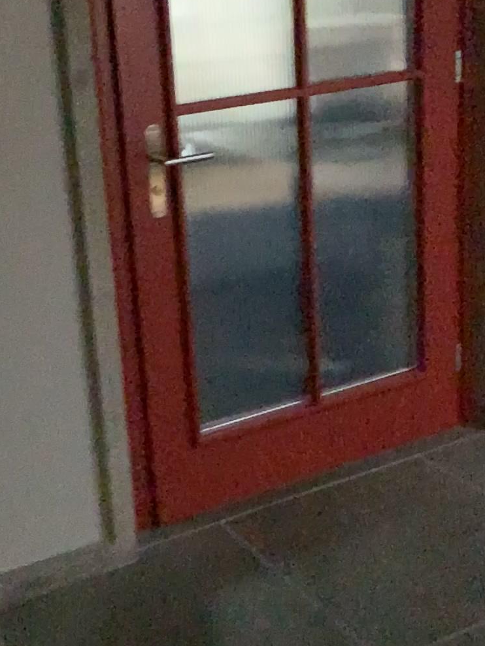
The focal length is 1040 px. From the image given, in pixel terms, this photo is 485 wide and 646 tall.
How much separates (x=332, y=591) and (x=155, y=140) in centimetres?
115

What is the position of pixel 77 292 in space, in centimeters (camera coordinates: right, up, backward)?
(-39, 7, -243)

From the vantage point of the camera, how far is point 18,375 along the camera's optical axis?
2409 millimetres

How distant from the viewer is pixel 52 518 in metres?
2.57

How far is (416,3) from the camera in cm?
290

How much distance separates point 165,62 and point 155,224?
0.40 metres

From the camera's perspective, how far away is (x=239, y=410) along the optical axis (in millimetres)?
2919

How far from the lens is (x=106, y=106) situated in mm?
2342

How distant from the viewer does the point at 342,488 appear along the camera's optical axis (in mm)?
2970

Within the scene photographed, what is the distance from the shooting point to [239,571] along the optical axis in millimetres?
2609

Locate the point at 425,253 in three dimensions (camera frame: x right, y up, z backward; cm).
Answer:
(53, 20, -306)

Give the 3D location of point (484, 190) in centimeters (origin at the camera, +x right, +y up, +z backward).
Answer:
(70, 39, -308)

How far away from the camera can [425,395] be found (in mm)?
3198

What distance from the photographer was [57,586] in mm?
2534
